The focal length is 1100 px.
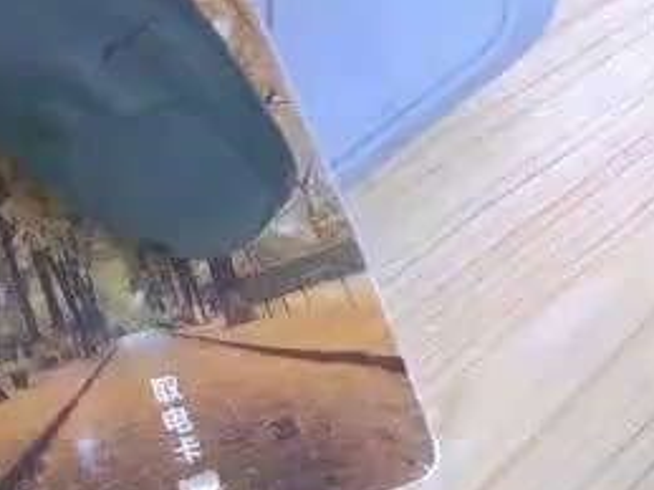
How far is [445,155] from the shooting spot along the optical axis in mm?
229

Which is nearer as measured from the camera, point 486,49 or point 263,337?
point 263,337

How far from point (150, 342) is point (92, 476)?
16 mm

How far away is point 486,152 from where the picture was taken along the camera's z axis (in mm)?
235

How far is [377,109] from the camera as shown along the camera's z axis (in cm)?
18.7

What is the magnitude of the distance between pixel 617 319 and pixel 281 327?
144 millimetres

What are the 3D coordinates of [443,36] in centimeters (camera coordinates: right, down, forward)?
(1.9, -3.5, 19.5)

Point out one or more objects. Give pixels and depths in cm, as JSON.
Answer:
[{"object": "card", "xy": [142, 385], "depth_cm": 11.8}]

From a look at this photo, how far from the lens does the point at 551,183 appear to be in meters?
0.244

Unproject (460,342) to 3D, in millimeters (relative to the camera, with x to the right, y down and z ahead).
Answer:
(27, 20, 227)

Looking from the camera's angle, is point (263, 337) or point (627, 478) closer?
point (263, 337)

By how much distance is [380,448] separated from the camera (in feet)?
0.418

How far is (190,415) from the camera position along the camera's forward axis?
119 mm

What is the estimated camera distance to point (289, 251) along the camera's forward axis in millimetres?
130

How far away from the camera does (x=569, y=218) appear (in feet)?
0.806

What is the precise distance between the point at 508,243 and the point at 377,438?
0.377 ft
